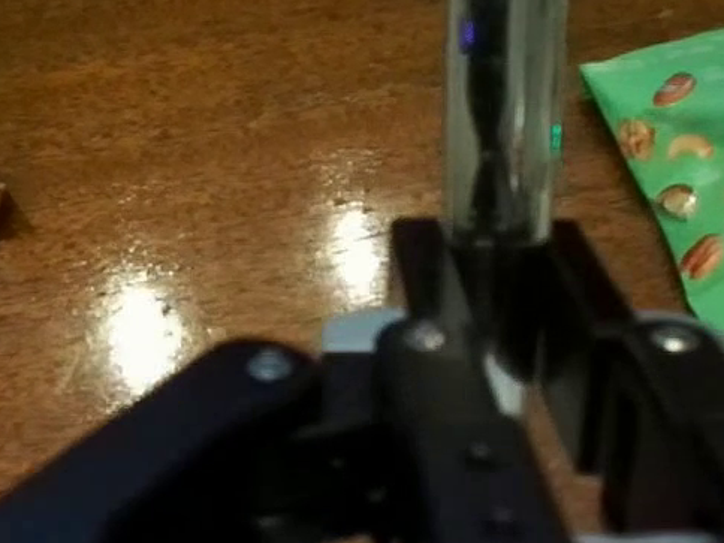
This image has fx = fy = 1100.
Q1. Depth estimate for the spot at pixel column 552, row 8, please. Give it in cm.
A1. About 14.7 cm

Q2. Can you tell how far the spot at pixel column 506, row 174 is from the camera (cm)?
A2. About 15.4 cm

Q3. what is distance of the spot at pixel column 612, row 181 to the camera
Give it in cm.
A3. About 34.3 cm

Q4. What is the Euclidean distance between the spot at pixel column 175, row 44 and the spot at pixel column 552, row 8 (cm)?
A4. About 23.3 cm

